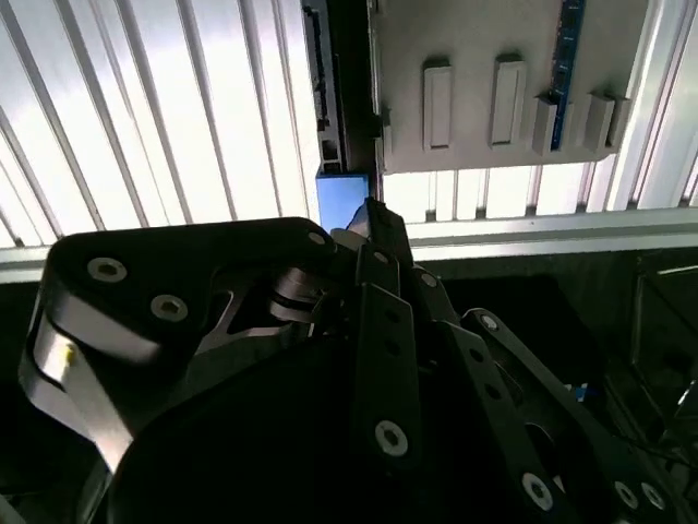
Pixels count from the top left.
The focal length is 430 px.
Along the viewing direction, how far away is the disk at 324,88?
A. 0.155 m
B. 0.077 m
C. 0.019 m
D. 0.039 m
A
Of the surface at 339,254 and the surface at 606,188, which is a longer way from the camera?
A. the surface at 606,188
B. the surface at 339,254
A
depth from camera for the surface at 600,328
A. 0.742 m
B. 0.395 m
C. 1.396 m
C
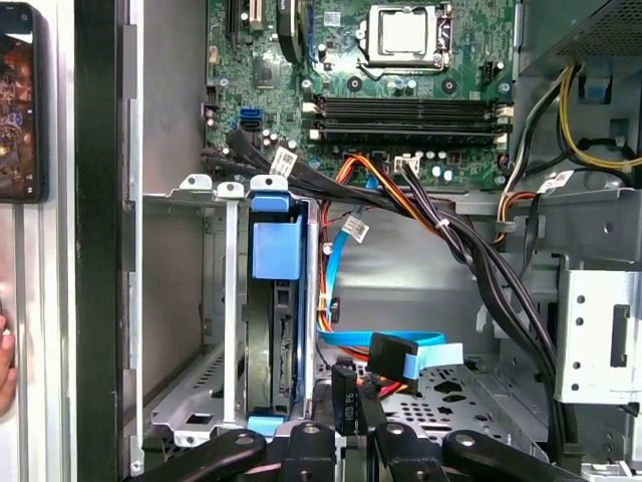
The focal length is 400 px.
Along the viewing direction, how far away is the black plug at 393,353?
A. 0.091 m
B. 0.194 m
B
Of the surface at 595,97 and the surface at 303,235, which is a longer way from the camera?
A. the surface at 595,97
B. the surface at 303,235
A
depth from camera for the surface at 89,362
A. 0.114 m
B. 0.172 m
B
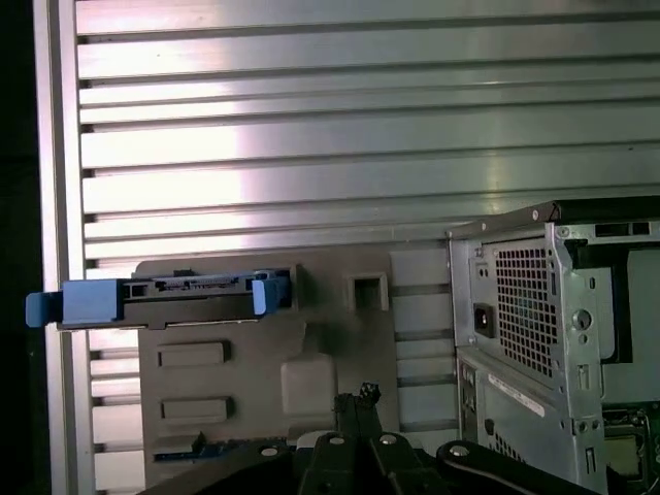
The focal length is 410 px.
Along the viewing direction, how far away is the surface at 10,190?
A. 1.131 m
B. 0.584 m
A
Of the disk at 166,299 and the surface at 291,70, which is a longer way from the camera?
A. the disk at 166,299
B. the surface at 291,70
B
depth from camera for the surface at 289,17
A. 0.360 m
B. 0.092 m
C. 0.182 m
A
